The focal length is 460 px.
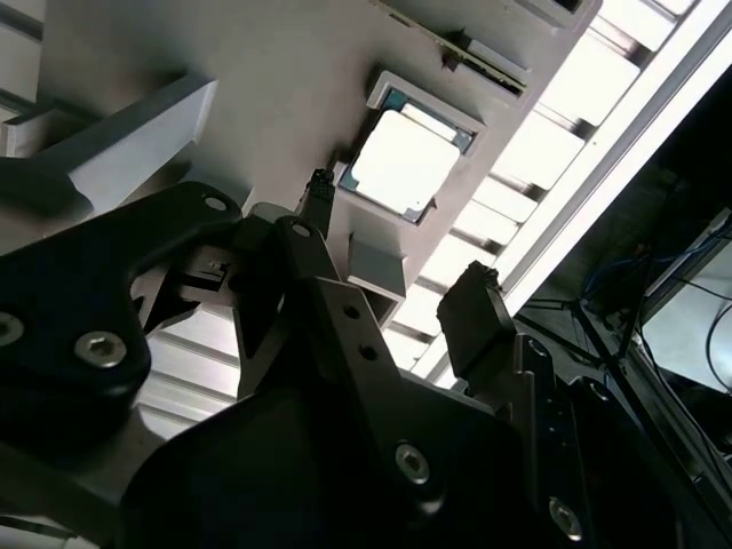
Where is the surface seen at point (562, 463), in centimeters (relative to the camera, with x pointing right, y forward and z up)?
(3.4, 7.8, -3.3)

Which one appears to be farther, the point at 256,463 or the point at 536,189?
the point at 536,189

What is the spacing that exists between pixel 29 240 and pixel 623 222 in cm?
133.9

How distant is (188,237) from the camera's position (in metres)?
0.092

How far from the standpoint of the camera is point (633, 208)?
1170 mm

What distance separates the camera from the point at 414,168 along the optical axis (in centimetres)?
22.2

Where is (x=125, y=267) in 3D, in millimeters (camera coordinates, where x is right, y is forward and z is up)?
(-41, 77, 1)

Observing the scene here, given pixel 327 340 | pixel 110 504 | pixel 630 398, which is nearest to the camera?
pixel 110 504

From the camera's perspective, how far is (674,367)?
1.308 metres

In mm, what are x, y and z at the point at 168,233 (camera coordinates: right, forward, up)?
(-39, 90, 8)

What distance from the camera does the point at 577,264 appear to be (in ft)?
4.164

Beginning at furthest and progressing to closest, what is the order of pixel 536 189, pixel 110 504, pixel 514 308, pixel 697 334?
1. pixel 697 334
2. pixel 514 308
3. pixel 536 189
4. pixel 110 504

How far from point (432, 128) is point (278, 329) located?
151 mm

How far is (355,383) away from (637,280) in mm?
1386

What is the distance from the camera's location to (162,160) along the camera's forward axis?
7.45 inches

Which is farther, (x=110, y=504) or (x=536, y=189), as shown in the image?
(x=536, y=189)

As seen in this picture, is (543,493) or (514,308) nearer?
(543,493)

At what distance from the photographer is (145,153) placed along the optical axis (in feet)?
0.539

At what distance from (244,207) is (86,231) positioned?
17.0 cm

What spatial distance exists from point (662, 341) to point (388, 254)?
4.246 feet

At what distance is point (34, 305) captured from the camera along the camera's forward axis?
0.063 m

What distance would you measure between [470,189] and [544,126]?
0.048 m

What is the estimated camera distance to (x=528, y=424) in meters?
0.085
